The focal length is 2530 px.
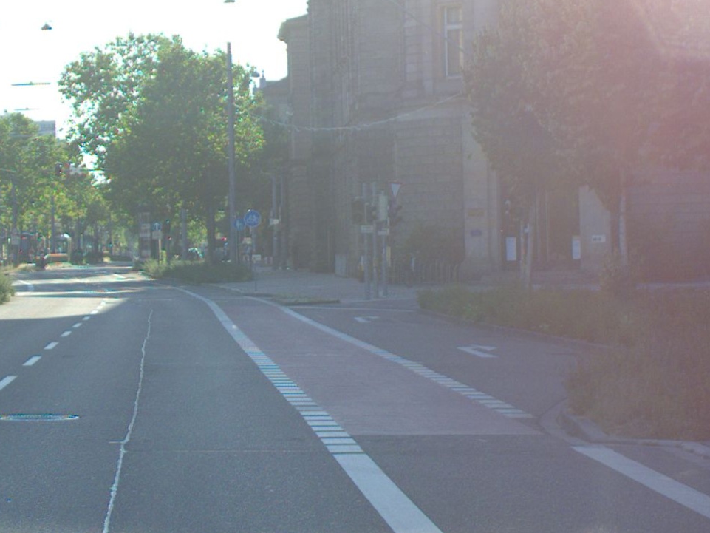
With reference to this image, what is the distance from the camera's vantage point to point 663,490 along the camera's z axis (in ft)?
52.1

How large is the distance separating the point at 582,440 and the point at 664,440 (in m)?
0.73

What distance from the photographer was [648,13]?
4706 cm

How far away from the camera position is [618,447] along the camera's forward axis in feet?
62.1

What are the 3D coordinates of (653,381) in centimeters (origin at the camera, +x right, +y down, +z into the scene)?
(257, 98, 2190)

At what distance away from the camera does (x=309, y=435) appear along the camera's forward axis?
20.2m

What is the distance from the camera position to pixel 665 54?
47.0 m

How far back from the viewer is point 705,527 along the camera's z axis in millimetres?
13942

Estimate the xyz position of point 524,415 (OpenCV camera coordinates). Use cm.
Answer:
(153, 133, 2282)

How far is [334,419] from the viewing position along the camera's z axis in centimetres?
2222

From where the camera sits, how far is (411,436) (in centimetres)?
2027

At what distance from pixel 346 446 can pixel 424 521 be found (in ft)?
16.3

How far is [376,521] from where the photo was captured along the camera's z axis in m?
14.1

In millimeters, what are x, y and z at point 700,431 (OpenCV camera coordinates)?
(2680, 1271, 19738)
